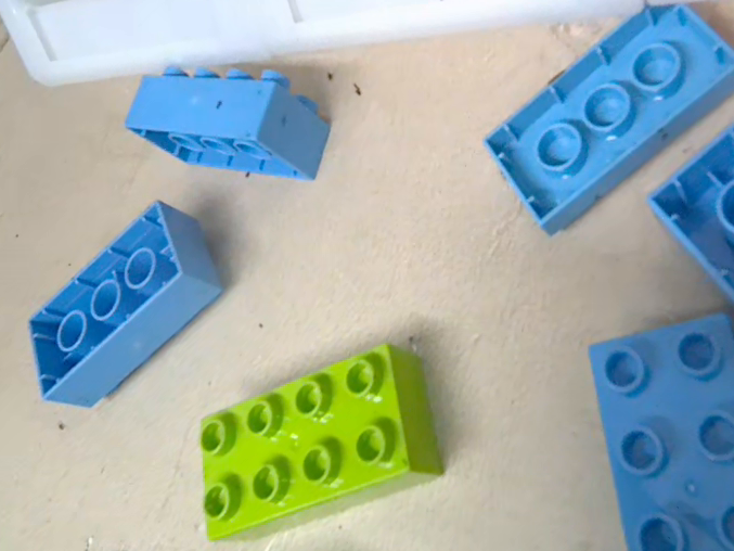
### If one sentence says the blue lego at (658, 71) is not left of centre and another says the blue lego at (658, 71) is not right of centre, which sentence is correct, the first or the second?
The first.

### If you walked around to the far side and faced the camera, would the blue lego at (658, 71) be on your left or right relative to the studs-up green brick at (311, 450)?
Left.

